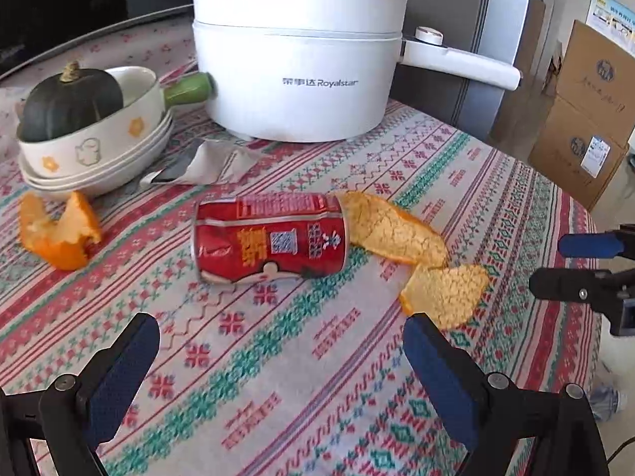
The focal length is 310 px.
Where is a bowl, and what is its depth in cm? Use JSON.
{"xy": [105, 140], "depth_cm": 20.8}
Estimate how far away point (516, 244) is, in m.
0.22
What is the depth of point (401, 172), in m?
0.28
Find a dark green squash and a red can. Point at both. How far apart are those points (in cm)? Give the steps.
Dark green squash: pixel (71, 99), depth ≈ 19.0 cm
Red can: pixel (254, 238), depth ≈ 16.4 cm
Difference across the image ≈ 18.7 cm
Depth difference = 19.0 - 16.4 = 2.6 cm
Total distance = √(difference across the image² + depth difference²) = √(18.7² + 2.6²) = 18.9 cm
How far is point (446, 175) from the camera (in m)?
0.28
